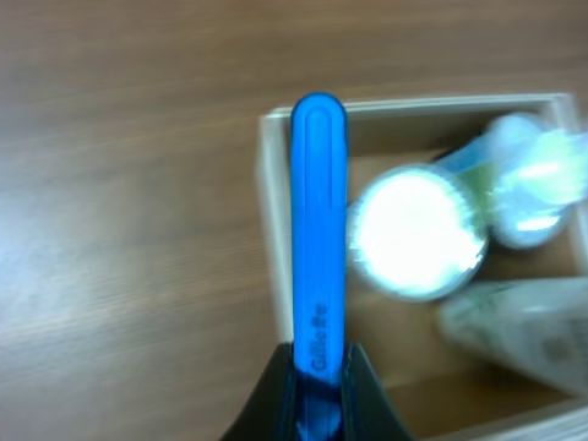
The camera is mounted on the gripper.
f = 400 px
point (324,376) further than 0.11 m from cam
No.
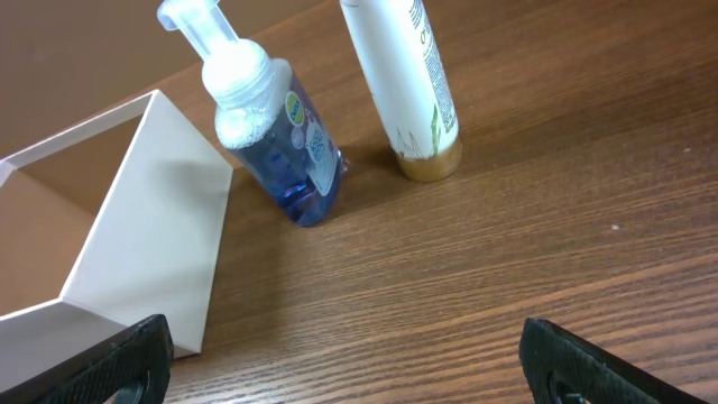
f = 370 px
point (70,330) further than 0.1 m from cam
Yes.
